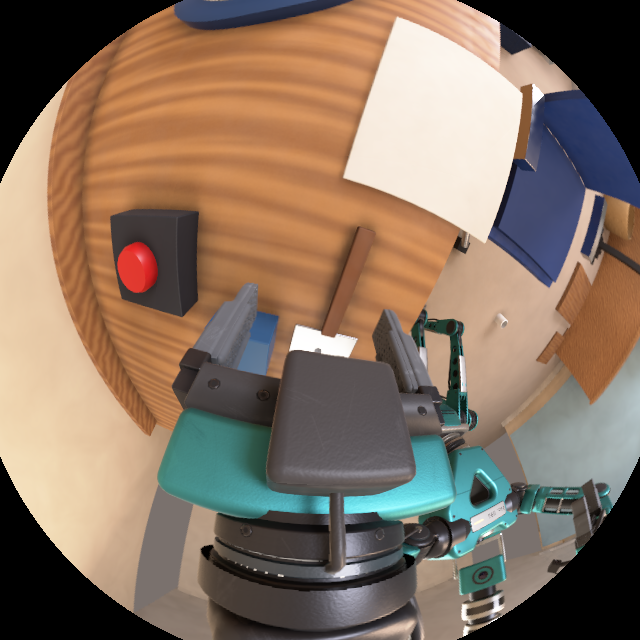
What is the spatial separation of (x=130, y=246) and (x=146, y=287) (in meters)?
0.059

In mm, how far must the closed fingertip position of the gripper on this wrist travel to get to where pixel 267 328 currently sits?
136

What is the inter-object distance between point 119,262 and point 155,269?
6.1cm

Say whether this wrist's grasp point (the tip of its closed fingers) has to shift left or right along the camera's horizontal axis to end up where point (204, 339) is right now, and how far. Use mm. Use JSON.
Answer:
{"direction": "left", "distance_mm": 55}

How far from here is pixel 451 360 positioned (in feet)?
2.310

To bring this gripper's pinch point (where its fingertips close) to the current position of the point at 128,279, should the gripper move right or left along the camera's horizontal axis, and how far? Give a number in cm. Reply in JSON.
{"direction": "left", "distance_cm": 25.4}

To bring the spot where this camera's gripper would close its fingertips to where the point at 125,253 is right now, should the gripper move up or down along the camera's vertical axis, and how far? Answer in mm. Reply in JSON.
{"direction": "up", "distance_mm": 77}

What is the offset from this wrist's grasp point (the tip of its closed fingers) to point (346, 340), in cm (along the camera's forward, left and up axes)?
(16.5, -4.2, -3.8)

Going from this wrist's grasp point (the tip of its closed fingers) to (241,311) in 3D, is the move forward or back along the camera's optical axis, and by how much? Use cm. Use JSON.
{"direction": "back", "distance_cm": 4.3}

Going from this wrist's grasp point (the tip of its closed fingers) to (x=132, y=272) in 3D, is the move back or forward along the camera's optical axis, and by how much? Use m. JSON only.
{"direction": "forward", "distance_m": 0.030}

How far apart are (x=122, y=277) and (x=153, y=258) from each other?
0.202 feet

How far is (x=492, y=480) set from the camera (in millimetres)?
306

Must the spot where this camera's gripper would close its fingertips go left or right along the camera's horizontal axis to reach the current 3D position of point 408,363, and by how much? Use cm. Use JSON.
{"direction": "right", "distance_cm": 5.0}

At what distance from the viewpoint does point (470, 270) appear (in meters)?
1.007

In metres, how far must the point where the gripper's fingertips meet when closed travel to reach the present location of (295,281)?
0.128

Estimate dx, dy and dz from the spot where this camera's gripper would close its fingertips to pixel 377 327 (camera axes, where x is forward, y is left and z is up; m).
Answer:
(0.002, -0.046, -0.012)

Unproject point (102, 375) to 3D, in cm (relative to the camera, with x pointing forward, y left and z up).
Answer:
(33.2, 58.9, -15.0)

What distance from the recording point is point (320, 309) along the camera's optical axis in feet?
0.976

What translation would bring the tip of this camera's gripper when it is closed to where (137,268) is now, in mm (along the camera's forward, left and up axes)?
(27, 226, 57)

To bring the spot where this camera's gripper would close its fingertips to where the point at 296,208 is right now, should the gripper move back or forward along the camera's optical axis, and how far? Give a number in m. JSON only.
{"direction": "forward", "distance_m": 0.063}
